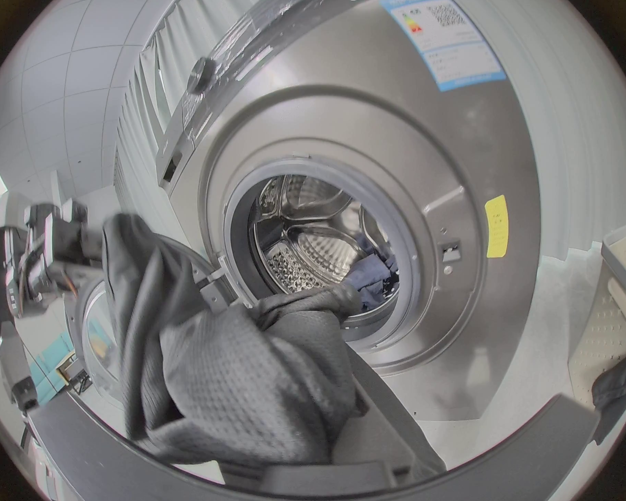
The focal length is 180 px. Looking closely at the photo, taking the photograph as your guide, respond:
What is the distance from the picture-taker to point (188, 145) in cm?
23.4

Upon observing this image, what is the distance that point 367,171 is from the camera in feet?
0.511

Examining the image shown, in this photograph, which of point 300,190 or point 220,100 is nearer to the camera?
point 220,100

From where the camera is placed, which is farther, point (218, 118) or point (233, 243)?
point (233, 243)

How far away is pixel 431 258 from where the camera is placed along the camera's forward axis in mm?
158

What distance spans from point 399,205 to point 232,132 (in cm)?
22.6

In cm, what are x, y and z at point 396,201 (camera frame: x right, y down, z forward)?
(7.8, -4.6, 15.4)

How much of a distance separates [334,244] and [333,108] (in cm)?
42.6

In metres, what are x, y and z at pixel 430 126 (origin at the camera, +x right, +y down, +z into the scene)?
(0.091, -0.097, 0.107)

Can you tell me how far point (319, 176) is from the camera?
17.3 cm

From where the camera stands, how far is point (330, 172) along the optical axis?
167 millimetres

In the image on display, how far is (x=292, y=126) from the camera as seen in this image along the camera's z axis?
16.7 cm

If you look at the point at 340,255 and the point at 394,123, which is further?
the point at 340,255

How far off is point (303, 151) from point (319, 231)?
1.219 feet

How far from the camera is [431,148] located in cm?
11.5

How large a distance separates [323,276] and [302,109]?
20.20 inches

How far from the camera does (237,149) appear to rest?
0.214 meters

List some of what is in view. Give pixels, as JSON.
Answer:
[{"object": "basket", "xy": [615, 315]}, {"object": "cloth", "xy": [255, 390]}]
